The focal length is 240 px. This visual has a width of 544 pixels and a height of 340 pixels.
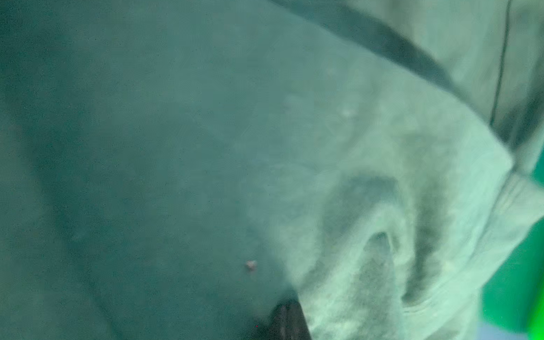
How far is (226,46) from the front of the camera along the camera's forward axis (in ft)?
0.240

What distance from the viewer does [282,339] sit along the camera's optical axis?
0.072m

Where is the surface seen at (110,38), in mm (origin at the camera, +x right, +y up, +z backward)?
(-44, 34, -67)

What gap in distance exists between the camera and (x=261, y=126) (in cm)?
8.0

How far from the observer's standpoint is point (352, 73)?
0.273 feet

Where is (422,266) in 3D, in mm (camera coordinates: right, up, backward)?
(73, -43, -111)

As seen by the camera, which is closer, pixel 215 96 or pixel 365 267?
pixel 215 96

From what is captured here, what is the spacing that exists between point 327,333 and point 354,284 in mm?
23

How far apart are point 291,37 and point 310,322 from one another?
0.337 ft

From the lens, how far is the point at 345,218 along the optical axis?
0.092m

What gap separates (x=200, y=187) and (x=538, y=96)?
0.175m

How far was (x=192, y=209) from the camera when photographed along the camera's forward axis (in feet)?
0.264

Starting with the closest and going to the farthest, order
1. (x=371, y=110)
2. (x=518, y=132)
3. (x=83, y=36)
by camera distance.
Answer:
(x=83, y=36)
(x=371, y=110)
(x=518, y=132)

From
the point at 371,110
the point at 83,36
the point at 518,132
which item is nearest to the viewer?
the point at 83,36

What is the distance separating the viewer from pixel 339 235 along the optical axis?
0.304 ft

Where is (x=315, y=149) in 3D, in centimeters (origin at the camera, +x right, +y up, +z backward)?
(1.6, 0.7, -8.7)

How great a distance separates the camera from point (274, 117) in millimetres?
81

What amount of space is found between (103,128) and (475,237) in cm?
17.3

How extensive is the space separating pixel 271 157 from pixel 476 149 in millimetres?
98

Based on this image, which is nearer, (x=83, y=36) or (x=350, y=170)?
(x=83, y=36)

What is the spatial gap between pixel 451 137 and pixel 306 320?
0.094 meters

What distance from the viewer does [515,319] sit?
215mm

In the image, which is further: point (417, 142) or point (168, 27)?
point (417, 142)
